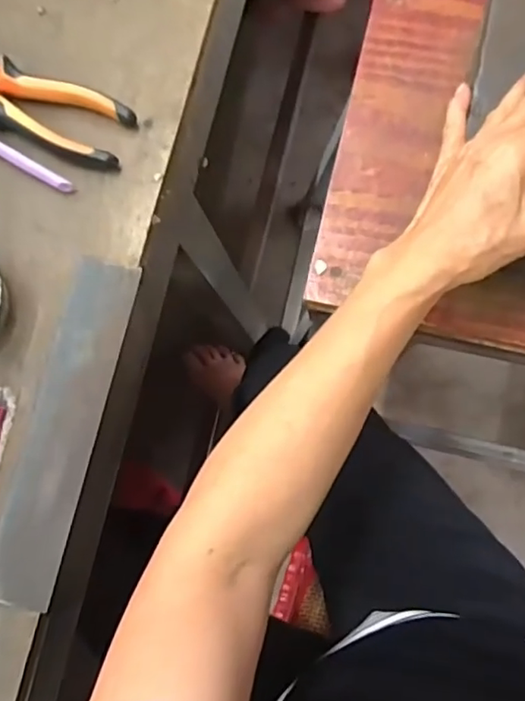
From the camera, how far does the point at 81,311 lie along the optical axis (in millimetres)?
435

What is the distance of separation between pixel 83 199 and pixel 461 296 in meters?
0.297

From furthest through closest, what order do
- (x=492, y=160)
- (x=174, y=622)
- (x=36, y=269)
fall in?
(x=36, y=269)
(x=492, y=160)
(x=174, y=622)

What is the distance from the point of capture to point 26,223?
0.458m

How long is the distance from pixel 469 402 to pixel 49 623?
856 mm

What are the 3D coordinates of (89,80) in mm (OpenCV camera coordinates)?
(-128, -206, 471)

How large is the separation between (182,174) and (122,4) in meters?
0.139

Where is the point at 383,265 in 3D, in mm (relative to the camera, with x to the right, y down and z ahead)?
(75, -50, 334)

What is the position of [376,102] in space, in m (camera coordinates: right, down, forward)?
(0.100, -0.206, 0.481)

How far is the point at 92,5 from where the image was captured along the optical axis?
0.490 m

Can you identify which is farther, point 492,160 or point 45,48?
point 45,48

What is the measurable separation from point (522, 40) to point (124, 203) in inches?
12.04

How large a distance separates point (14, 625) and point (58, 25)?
45.2cm

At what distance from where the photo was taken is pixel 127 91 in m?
0.468

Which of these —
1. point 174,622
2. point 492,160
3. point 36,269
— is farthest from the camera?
point 36,269

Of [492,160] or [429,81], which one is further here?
[429,81]

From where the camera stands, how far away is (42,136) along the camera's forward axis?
449 mm

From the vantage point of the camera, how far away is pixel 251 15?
112.8cm

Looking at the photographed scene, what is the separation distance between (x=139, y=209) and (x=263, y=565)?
0.279 metres

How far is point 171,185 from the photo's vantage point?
0.466m

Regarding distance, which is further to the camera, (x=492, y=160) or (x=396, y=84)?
(x=396, y=84)

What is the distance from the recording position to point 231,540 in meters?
0.307

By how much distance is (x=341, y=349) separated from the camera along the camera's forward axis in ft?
1.049
